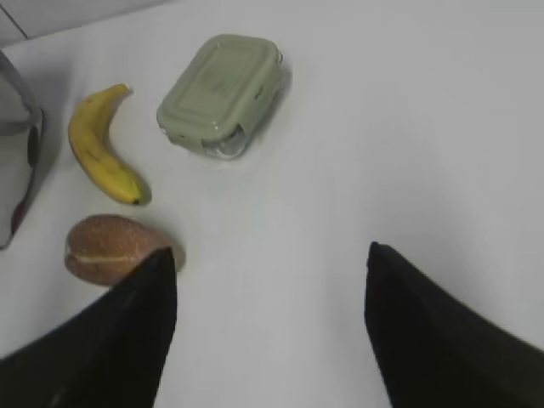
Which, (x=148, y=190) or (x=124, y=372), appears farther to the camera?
(x=148, y=190)

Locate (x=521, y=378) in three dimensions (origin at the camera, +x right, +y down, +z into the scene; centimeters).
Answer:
(3.6, 2.8, 6.1)

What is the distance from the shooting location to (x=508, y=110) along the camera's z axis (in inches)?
15.53

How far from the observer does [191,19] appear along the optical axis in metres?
0.621

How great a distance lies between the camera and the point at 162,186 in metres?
0.465

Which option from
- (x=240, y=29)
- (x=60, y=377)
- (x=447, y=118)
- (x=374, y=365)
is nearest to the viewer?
(x=60, y=377)

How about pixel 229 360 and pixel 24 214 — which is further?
pixel 24 214

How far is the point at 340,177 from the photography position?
0.407 metres

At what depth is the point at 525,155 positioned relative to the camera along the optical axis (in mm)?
366

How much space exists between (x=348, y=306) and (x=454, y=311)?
0.879 feet

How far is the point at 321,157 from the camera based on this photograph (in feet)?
1.398

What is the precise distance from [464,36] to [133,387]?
1.592 feet

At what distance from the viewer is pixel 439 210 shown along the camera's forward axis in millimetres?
362

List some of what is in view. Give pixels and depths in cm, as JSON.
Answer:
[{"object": "banana", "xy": [98, 153], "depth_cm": 47.2}, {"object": "lunch box", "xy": [221, 89], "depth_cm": 43.6}, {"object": "bread", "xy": [106, 247], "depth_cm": 36.9}]

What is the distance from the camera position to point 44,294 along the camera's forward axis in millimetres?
430

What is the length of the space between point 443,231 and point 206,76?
0.286 m

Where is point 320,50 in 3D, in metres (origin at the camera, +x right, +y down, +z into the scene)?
(0.057, -0.168, 0.510)
